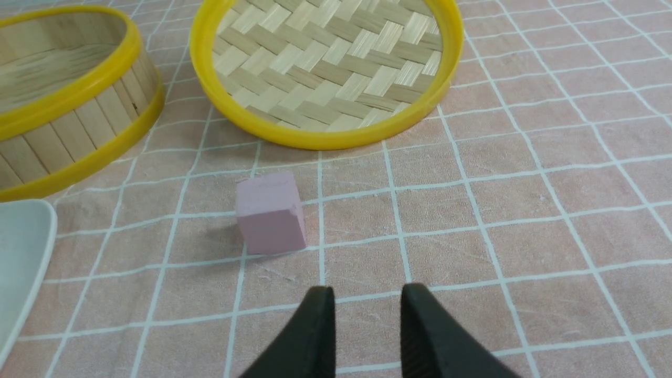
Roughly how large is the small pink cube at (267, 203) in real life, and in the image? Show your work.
Real size ≈ 4.7 cm
Opposite edges: (263, 176), (275, 253)
Size in the image = √((275 − 263)² + (253 − 176)²) = 78 px
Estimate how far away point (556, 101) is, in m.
0.358
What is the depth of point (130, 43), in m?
0.389
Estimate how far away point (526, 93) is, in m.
0.371
